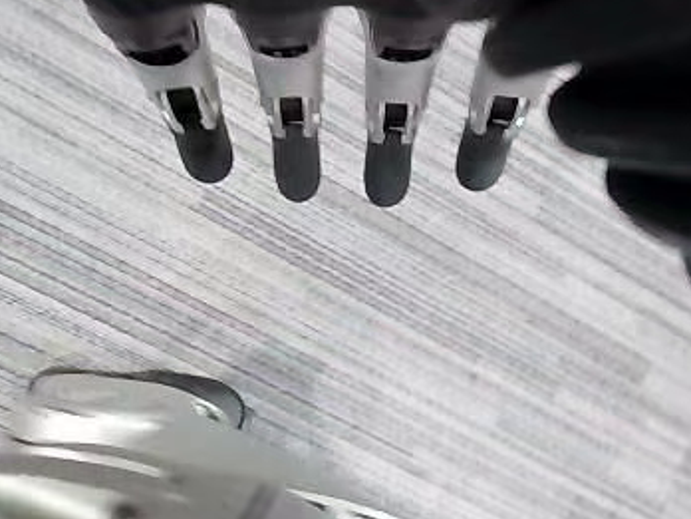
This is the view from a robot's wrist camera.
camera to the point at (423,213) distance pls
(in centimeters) 64.9
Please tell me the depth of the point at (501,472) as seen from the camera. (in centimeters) 61.9
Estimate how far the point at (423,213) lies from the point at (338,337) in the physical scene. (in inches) 6.4
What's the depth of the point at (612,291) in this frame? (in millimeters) 687
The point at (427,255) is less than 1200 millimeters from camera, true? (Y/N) Y.
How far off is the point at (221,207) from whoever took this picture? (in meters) 0.596
